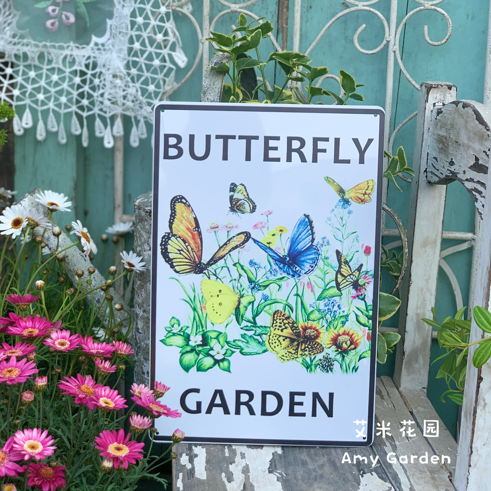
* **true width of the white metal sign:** 20cm
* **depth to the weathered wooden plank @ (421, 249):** 75cm
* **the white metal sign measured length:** 30cm
